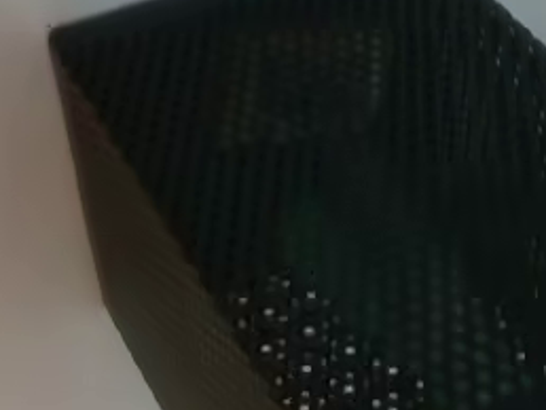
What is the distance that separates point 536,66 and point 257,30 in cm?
4.6

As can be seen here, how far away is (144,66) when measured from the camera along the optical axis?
20.9 cm

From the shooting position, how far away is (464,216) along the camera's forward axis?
0.18 meters

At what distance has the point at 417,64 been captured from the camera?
0.674 feet

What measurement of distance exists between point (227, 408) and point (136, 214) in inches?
1.35

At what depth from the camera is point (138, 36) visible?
21.5 cm

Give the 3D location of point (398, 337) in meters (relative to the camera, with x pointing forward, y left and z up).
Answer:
(0.164, -0.016, -0.017)

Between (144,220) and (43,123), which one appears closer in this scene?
(144,220)

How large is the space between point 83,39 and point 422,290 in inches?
3.09

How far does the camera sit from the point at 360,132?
19.4 centimetres

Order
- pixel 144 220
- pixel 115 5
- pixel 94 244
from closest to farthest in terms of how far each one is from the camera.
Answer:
pixel 144 220 → pixel 115 5 → pixel 94 244

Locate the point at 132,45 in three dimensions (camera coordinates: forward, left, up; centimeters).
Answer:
(21.3, 2.3, 2.6)

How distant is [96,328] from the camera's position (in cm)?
26.7

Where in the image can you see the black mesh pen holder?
(428, 307)

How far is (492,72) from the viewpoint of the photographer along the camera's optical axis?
0.664 feet

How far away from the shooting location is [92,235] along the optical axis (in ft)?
0.81

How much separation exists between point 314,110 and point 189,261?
35 mm

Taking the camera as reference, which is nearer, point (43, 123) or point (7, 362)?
point (43, 123)
